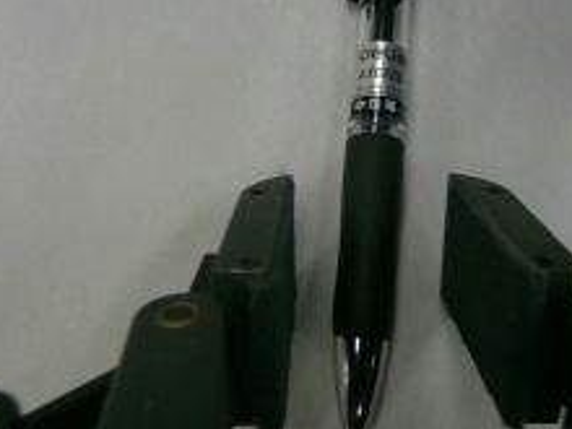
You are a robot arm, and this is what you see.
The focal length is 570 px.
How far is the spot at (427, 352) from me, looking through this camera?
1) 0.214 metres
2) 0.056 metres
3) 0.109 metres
3)
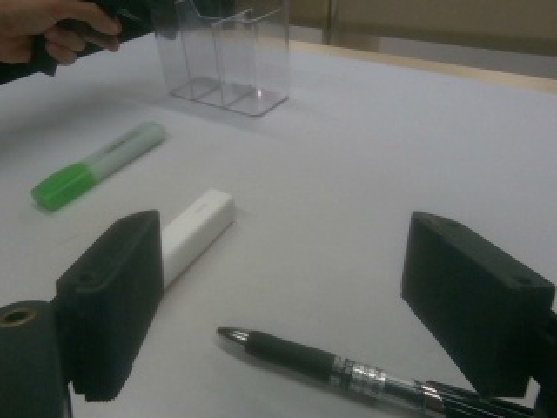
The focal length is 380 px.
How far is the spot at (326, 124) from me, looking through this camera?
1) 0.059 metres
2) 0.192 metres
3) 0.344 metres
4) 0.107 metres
3)
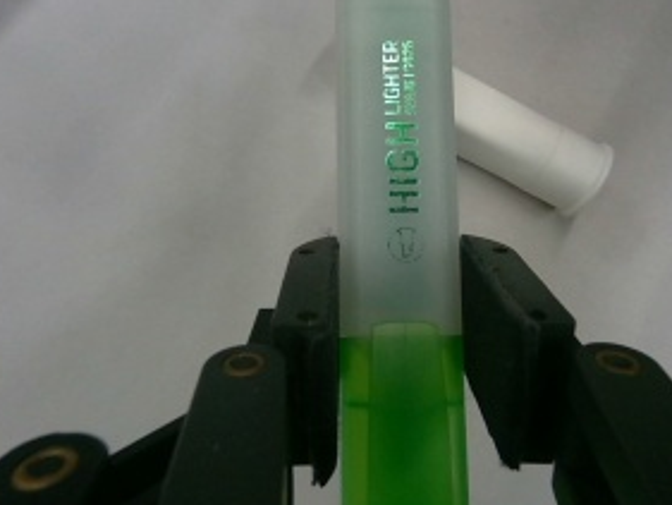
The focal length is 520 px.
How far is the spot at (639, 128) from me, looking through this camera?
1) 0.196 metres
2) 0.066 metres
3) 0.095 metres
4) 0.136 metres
1)
